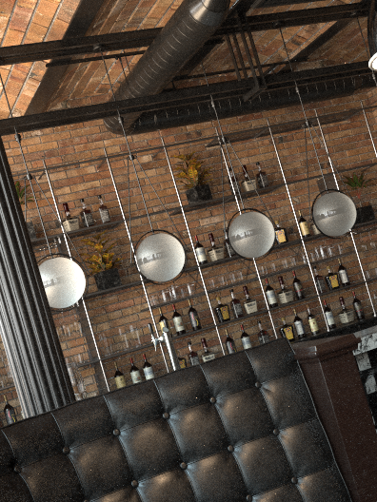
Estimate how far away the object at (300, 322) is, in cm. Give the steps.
Endpoints: (295, 309), (302, 338)
True size ≈ 29.4 cm
Size in pixels = √((302 - 295)² + (338 - 309)²) = 30 px
Focal length ≈ 840 px
Distance = focal length · true size / size in pixels = 840 · 29.4 / 30 = 823.2 cm
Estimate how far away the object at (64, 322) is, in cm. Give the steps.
Endpoints: (65, 310), (65, 335)
True size ≈ 21.8 cm
Size in pixels = 335 - 310 = 25 px
Distance = focal length · true size / size in pixels = 840 · 21.8 / 25 = 732.5 cm
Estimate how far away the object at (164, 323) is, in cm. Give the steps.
Endpoints: (161, 308), (165, 335)
True size ≈ 24.7 cm
Size in pixels = √((165 - 161)² + (335 - 308)²) = 27 px
Distance = focal length · true size / size in pixels = 840 · 24.7 / 27 = 768.4 cm
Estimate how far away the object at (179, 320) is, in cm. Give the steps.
Endpoints: (173, 309), (181, 335)
True size ≈ 25.1 cm
Size in pixels = √((181 - 173)² + (335 - 309)²) = 27 px
Distance = focal length · true size / size in pixels = 840 · 25.1 / 27 = 780.9 cm
